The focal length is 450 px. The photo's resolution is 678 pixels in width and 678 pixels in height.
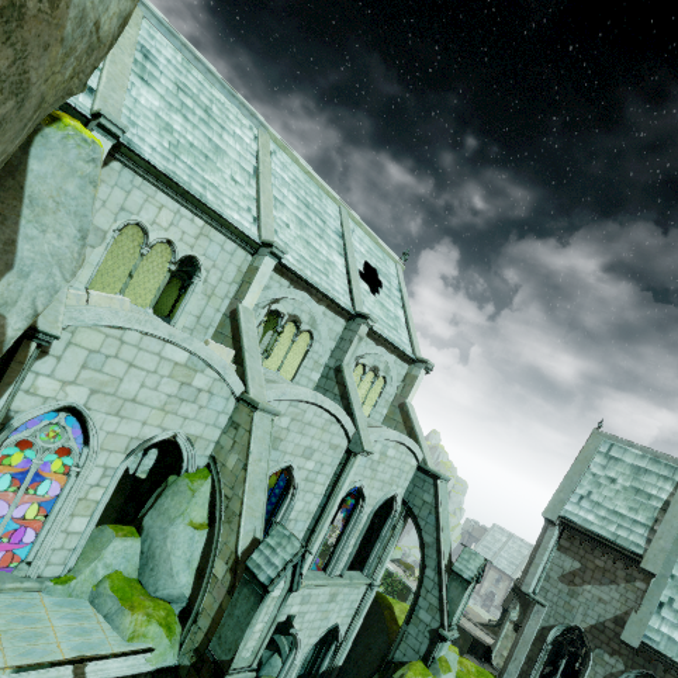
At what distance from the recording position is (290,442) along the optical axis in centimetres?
1642

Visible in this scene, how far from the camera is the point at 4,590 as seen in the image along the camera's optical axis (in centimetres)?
1107

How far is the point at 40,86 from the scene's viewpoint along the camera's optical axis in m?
5.84

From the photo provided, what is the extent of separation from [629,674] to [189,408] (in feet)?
71.3

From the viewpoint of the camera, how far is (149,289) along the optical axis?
82.0 feet

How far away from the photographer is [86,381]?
37.9 ft

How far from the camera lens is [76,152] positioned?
7115mm

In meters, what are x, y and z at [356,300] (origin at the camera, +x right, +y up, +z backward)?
(0.93, 1.75, -21.74)

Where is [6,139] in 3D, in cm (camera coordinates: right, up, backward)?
(-381, 226, -586)

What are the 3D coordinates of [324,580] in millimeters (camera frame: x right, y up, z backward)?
(-616, -10684, -19089)

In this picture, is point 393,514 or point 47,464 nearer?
point 393,514

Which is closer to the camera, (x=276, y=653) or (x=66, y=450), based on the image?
(x=276, y=653)

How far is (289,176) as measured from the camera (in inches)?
869

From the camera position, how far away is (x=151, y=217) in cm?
1499

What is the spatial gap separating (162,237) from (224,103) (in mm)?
7910

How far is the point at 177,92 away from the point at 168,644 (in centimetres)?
1778

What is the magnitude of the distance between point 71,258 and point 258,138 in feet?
50.5

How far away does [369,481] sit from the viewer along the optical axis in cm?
2005

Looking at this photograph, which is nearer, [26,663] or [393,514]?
[26,663]

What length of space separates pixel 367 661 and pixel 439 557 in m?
6.59

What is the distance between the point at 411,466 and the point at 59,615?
15.1 meters

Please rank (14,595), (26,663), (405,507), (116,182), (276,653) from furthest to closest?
(276,653) > (405,507) > (116,182) > (14,595) > (26,663)

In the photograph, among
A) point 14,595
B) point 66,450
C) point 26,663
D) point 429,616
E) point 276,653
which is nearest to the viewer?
point 26,663
